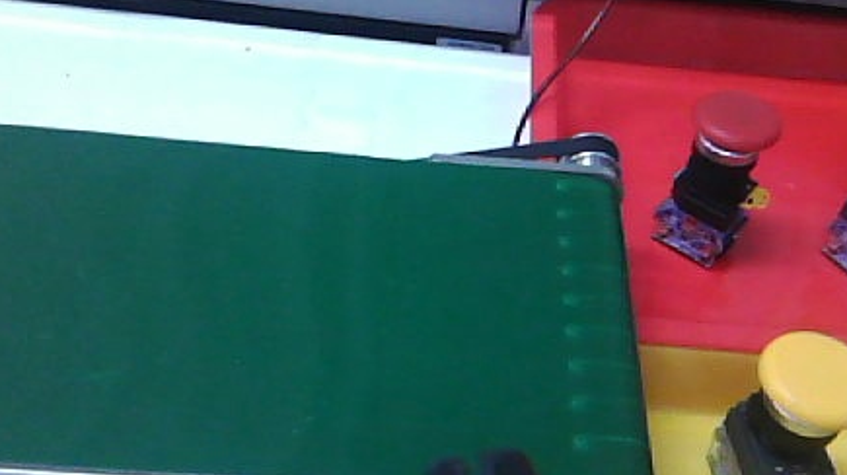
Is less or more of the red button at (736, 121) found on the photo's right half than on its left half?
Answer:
more
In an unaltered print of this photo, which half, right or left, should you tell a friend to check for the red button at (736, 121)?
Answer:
right
